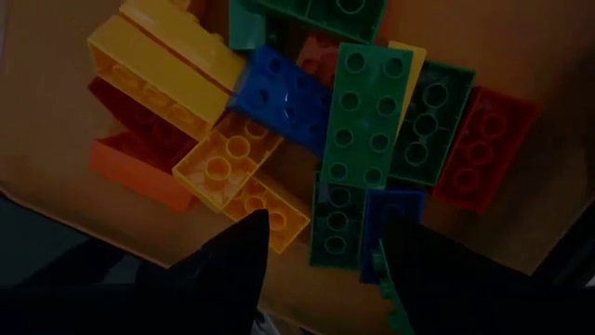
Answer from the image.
**Question:** If this image were mirrored left-to-right, would the green brick @ [373, 66] then be to the right or left of the blue brick @ [280, 97]?
**Answer:** left

**Question:** If the image is rotated 180 degrees, which side of the green brick @ [373, 66] does the blue brick @ [280, 97] end up on: right or left?
**Answer:** right

